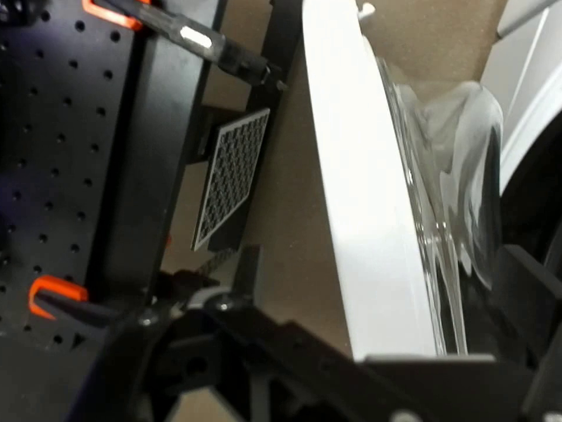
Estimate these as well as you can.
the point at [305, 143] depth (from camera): 40.2 in
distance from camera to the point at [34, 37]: 11.6 in
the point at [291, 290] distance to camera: 43.2 in
